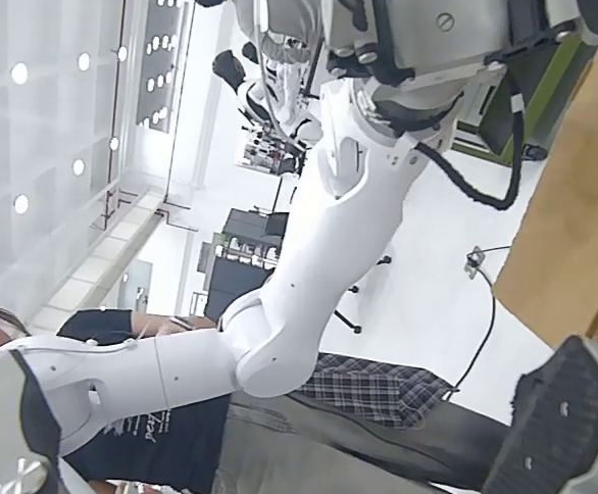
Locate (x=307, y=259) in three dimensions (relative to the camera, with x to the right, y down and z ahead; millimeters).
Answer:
(4, 14, 464)

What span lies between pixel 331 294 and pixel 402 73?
10.46 inches

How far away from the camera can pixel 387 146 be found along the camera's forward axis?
0.364 meters

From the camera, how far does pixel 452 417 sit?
3.075 feet

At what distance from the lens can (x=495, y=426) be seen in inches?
37.62

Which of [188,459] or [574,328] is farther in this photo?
[188,459]

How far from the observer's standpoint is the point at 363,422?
2.959 ft

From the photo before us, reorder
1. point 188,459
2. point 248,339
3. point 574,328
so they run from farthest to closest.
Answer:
point 188,459 > point 248,339 > point 574,328

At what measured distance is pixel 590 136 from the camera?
1.101ft

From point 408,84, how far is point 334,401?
2.480ft

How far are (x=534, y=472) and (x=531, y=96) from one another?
1.771 metres

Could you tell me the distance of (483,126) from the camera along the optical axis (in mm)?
1910

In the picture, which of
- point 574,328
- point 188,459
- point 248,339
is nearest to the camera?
point 574,328

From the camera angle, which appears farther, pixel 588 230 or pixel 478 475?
pixel 478 475

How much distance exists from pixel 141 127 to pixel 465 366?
5.872 meters

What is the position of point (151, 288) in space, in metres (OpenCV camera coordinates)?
(-1.957, 0.550, 6.265)

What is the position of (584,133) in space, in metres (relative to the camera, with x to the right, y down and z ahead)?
(0.189, -0.075, 0.341)

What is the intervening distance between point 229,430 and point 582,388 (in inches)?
31.40

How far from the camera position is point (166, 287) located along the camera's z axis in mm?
6260

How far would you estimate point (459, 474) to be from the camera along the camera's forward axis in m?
0.895

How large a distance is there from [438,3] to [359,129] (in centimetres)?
12.3

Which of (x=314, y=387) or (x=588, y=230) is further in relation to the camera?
(x=314, y=387)

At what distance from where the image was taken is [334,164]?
0.417m
